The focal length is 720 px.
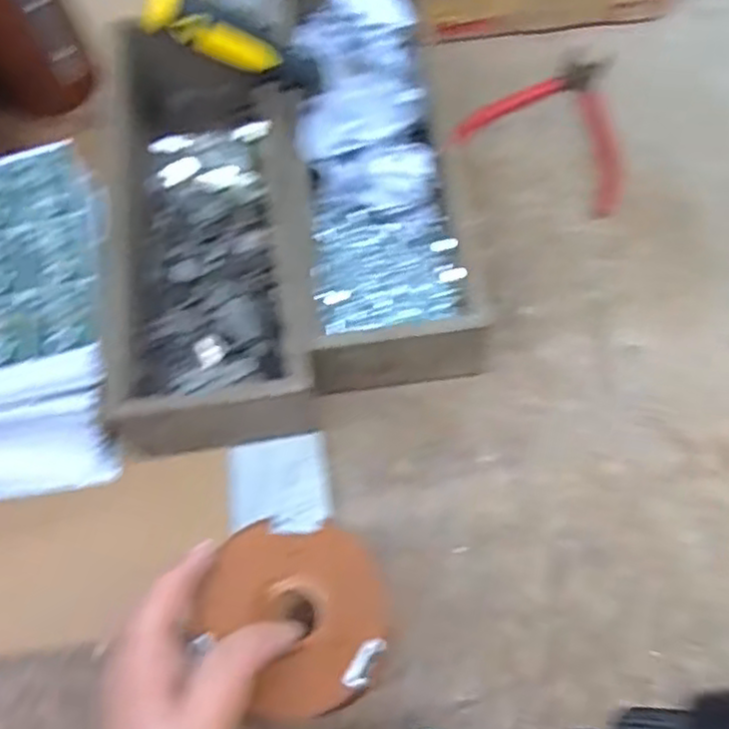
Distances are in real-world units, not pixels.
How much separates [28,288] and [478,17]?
362 millimetres

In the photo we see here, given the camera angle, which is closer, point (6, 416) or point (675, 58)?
point (6, 416)

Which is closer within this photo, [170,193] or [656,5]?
[170,193]

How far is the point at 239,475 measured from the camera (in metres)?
0.397

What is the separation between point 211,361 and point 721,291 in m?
0.317

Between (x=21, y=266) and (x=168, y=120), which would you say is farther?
(x=168, y=120)

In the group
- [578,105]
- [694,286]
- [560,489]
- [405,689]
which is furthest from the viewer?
[578,105]

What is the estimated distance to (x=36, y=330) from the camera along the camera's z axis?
1.256ft

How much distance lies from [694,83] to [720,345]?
0.229 meters

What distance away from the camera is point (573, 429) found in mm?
411

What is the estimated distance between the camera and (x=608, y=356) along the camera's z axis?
1.410 feet

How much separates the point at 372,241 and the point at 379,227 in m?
0.012

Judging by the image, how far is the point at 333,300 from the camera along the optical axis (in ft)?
1.402

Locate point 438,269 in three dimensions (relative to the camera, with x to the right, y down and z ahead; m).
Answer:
(0.046, -0.058, 0.439)

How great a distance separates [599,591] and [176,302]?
284mm

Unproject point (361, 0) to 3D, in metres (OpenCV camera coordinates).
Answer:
(-0.002, -0.239, 0.474)

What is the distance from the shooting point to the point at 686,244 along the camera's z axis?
46.2 centimetres

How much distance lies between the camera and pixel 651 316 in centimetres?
44.1

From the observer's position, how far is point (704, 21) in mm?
549

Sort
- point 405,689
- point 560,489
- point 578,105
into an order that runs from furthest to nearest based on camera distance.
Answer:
point 578,105 → point 560,489 → point 405,689

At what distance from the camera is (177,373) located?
15.43 inches

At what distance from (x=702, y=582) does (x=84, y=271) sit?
373 mm

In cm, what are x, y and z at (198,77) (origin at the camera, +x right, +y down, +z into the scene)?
(-12.5, -21.8, 55.1)
